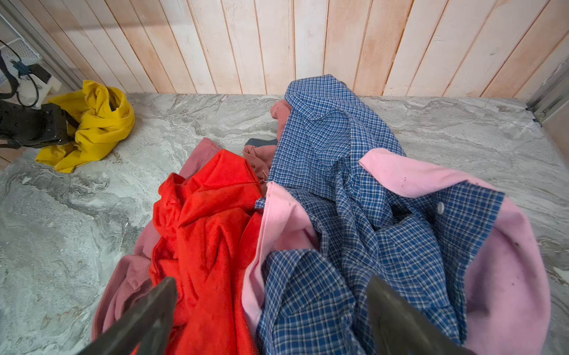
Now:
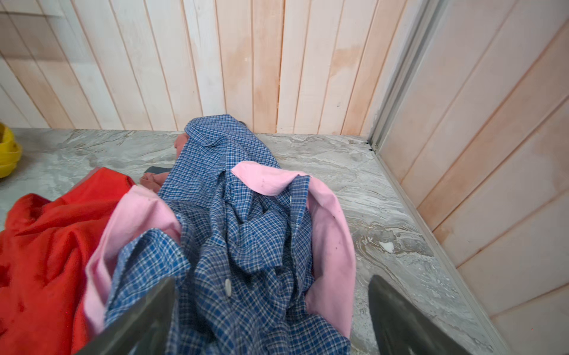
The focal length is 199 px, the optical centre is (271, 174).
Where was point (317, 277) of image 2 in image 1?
[473, 310]
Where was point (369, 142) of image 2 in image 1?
[531, 107]
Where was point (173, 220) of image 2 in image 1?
[308, 224]
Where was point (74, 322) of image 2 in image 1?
[235, 314]
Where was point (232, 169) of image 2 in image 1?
[360, 160]
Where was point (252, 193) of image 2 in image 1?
[384, 192]
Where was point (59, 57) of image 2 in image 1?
[161, 20]
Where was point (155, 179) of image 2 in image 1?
[257, 153]
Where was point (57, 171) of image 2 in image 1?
[172, 138]
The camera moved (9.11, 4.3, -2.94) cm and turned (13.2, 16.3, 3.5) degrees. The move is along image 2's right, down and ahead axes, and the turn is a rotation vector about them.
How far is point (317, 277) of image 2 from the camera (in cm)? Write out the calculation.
In image 1: (473, 310)
Lens distortion: small, but non-square pixels can throw off triangulation
Estimated depth: about 23.9 cm
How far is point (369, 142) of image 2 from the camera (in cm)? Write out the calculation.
In image 1: (531, 107)
Lens distortion: small
Without the rotation = (531, 107) rotated by (-13.2, -16.3, -3.5) degrees = (408, 155)
Shift in x = 408 - 369 = 39 px
Pixels from centre = 408 - 271 = 137 px
Depth = (focal length * move right - pixels from centre * move ahead) / shift = (199 * 9.11 - 137 * (-2.94)) / 39 = (1812.89 - (-402.78)) / 39 = 2215.67 / 39 = 56.8 cm
